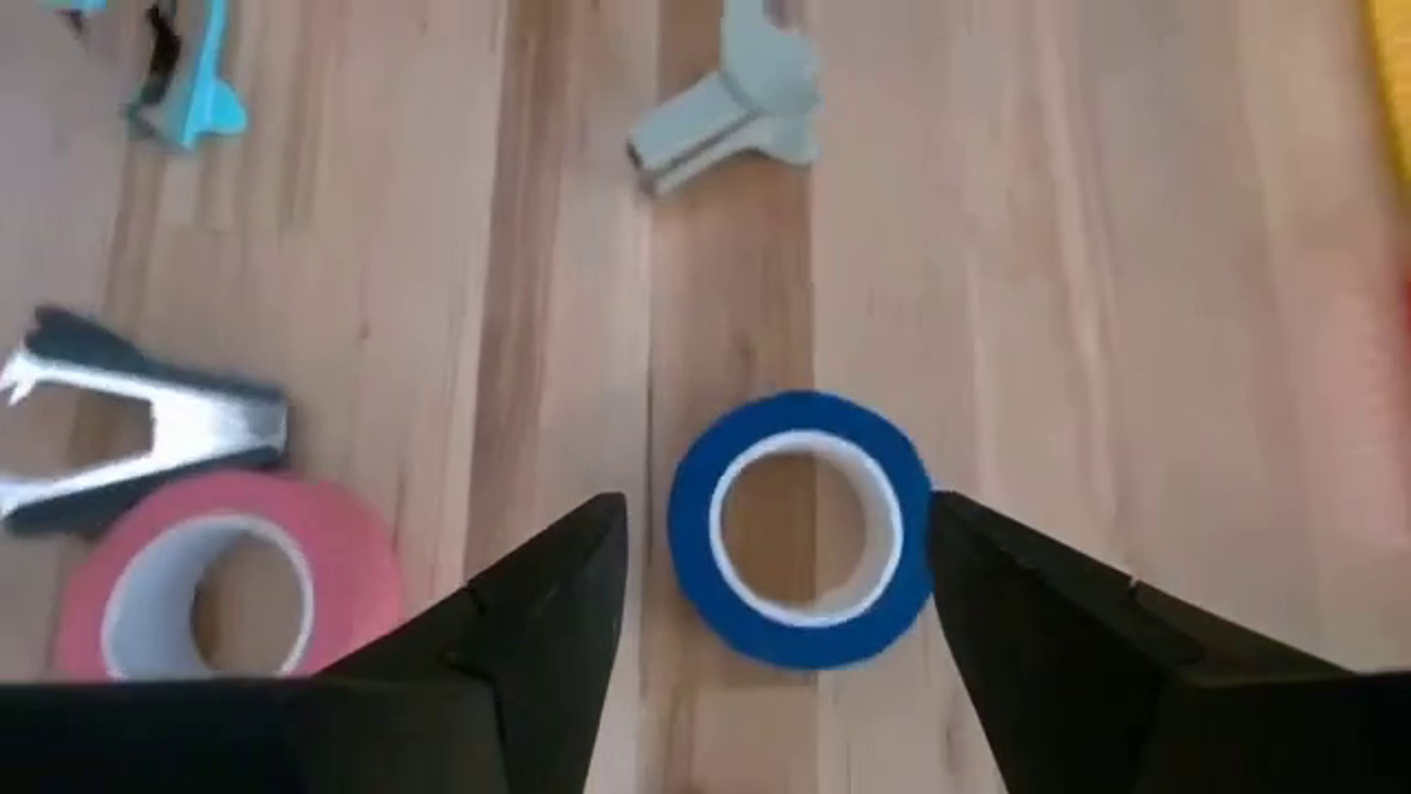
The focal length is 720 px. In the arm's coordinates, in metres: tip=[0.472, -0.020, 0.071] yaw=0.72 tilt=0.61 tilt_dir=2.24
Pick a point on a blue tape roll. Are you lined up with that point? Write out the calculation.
Blue tape roll: at (805, 631)
Spot straight below the gripper: (753, 543)
Error right in the image ≈ 0.009 m
Error up in the image ≈ -0.020 m
Image right, in the arm's axes = (cos(yaw), sin(yaw)) = (cos(0.72), sin(0.72)) = (0.752, 0.659)
Image up, in the arm's axes = (-sin(yaw), cos(yaw)) = (-0.659, 0.752)
Move = error right * image right + error up * image up = 0.009 * (0.752, 0.659) + (-0.020) * (-0.659, 0.752) = (0.020, -0.009) m
Target = tip + move = (0.472, -0.020) + (0.020, -0.009) = (0.492, -0.029) m
Distance to move = sqrt(0.020^2 + (-0.009)^2) = 0.022 m
Lined up (within 0.02 m)? 0.022 >= 0.02, so no
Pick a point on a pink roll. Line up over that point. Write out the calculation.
Pink roll: at (221, 596)
Spot straight below the gripper: (753, 543)
Error right in the image ≈ -0.130 m
Error up in the image ≈ -0.013 m
Image right, in the arm's axes = (cos(yaw), sin(yaw)) = (cos(0.72), sin(0.72)) = (0.752, 0.659)
Image up, in the arm's axes = (-sin(yaw), cos(yaw)) = (-0.659, 0.752)
Move = error right * image right + error up * image up = -0.130 * (0.752, 0.659) + (-0.013) * (-0.659, 0.752) = (-0.089, -0.095) m
Target = tip + move = (0.472, -0.020) + (-0.089, -0.095) = (0.383, -0.115) m
Distance to move = sqrt((-0.089)^2 + (-0.095)^2) = 0.130 m
Already lined up (within 0.02 m)? 0.130 >= 0.02, so no
